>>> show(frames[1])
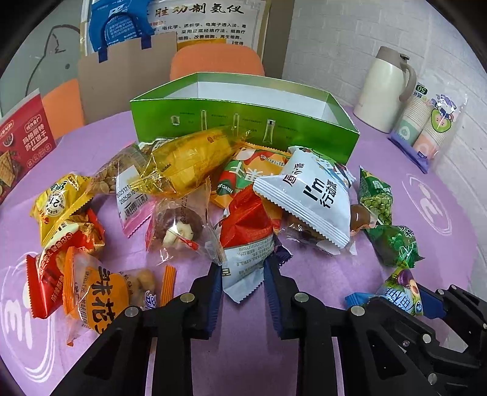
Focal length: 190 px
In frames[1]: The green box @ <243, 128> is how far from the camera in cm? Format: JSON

{"result_cm": 18.4}

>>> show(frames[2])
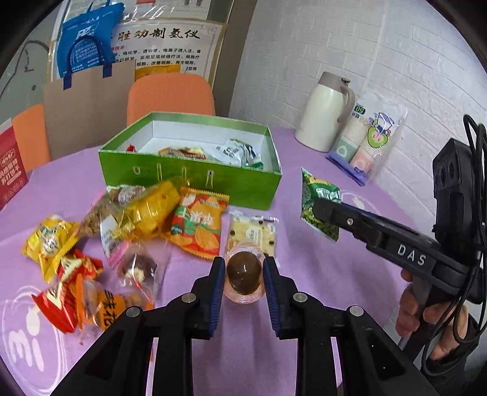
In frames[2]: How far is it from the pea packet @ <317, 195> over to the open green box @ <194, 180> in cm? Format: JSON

{"result_cm": 16.4}

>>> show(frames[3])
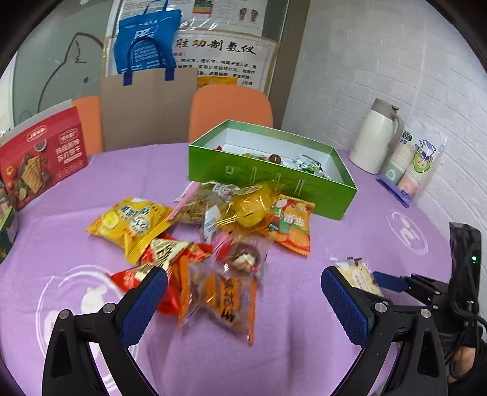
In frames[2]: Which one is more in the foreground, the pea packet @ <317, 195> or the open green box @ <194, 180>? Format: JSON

{"result": "pea packet"}

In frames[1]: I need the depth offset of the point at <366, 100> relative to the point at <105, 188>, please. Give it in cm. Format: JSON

{"result_cm": 23.1}

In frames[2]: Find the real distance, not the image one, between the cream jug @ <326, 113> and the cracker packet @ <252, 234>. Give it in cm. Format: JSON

{"result_cm": 45.5}

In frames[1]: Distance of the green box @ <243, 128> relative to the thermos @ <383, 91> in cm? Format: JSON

{"result_cm": 44.8}

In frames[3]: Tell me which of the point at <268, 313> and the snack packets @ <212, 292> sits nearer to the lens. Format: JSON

{"result": "snack packets @ <212, 292>"}

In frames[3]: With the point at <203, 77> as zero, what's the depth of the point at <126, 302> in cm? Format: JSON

{"result_cm": -72.1}

